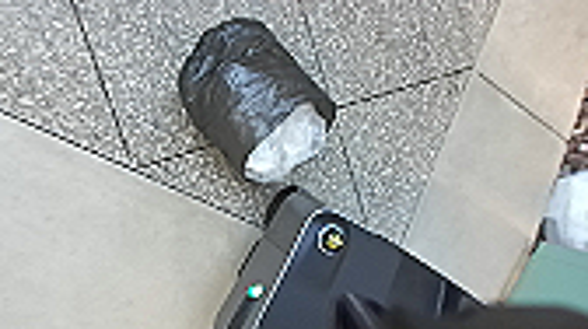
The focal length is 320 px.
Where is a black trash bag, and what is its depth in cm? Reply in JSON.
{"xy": [246, 85], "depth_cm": 65.8}
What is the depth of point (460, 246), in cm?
102.8
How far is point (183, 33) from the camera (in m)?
0.754
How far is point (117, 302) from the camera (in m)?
0.724
